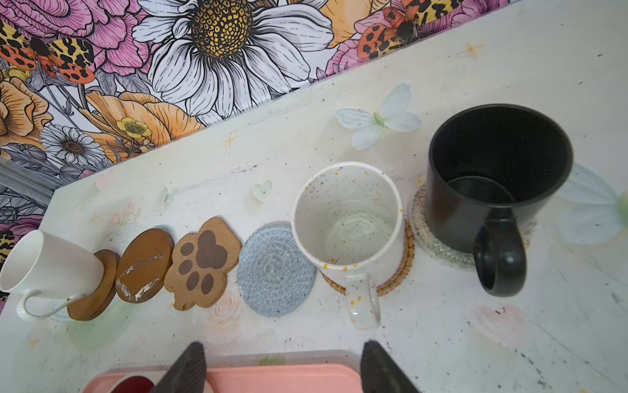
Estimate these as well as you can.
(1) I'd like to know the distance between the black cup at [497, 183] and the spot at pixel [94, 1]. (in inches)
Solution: 21.1 in
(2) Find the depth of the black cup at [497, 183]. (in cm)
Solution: 27.8 cm
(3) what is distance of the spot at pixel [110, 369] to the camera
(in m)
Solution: 0.328 m
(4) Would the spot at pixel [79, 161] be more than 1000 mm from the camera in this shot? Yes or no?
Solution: no
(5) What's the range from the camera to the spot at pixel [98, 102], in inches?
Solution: 18.1 in
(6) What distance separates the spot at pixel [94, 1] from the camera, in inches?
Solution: 13.3 in
